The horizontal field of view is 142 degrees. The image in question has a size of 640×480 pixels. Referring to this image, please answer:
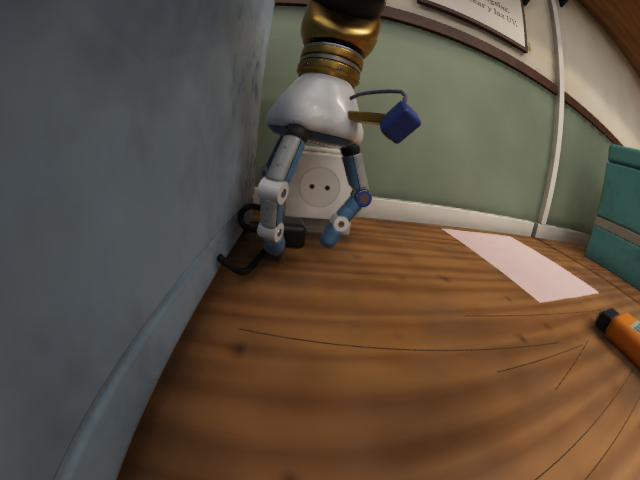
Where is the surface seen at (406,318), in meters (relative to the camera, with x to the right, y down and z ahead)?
(0.067, 0.061, 0.185)

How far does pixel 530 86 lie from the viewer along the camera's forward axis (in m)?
0.392

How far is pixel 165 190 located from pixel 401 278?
0.220 meters

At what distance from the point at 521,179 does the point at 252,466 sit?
69.1cm

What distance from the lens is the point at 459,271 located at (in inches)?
10.84

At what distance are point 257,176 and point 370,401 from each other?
409 millimetres

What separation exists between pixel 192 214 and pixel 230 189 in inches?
3.32

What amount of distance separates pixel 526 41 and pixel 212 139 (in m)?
0.718

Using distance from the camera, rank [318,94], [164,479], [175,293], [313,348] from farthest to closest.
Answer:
1. [318,94]
2. [313,348]
3. [175,293]
4. [164,479]

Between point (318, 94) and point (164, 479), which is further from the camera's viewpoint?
point (318, 94)

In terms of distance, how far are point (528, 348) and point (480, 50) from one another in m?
0.554

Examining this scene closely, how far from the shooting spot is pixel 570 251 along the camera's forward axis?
1.415ft

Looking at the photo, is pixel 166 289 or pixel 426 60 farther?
pixel 426 60

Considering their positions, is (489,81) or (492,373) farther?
(489,81)

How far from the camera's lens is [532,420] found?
0.280ft

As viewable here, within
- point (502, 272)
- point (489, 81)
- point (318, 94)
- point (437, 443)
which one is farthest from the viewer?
point (489, 81)

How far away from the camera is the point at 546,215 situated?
1.620 feet

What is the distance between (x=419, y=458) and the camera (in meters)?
0.080

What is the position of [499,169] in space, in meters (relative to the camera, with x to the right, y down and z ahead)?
(0.400, -0.157, 0.464)

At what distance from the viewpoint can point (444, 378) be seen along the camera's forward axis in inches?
4.99

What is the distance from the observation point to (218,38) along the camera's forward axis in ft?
0.383

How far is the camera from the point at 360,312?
18.9cm

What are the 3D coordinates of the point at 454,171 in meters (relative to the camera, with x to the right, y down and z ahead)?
(0.273, -0.139, 0.462)
